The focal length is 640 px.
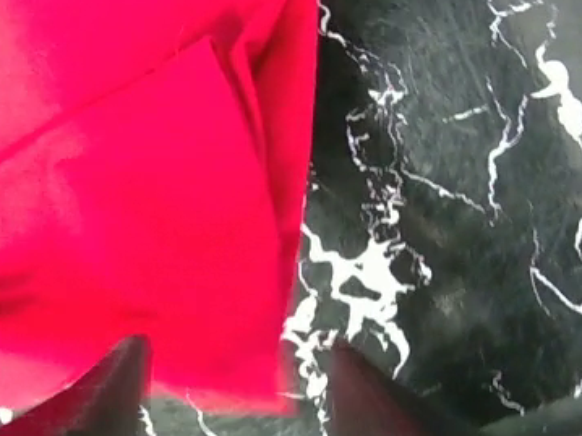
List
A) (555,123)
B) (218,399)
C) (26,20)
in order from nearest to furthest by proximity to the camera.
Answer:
(26,20)
(555,123)
(218,399)

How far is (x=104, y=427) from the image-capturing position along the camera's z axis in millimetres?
95

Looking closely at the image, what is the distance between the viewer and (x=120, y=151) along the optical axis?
0.23m

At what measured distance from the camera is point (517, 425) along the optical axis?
0.29 meters

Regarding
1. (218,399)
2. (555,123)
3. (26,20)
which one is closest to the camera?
(26,20)

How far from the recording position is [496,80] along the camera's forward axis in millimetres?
235

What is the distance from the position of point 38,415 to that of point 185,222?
5.71 inches

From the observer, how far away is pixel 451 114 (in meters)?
0.24

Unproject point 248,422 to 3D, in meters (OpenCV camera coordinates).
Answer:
(-0.020, 0.095, 0.288)

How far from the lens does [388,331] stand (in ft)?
0.89

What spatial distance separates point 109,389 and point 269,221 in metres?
0.13

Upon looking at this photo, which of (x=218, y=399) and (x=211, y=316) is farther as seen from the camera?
(x=218, y=399)

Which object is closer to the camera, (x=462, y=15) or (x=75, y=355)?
(x=462, y=15)

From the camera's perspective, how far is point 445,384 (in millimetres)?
281

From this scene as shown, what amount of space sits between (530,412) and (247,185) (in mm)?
167

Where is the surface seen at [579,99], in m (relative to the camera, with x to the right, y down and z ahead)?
(0.102, -0.042, 0.237)

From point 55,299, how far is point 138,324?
36 millimetres

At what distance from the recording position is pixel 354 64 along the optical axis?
233mm

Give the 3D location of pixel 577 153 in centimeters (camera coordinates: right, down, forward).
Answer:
(10.5, -2.3, 24.4)

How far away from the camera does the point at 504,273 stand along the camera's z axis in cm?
26.1

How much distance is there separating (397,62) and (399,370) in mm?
130

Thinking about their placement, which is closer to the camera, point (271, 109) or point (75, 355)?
point (271, 109)
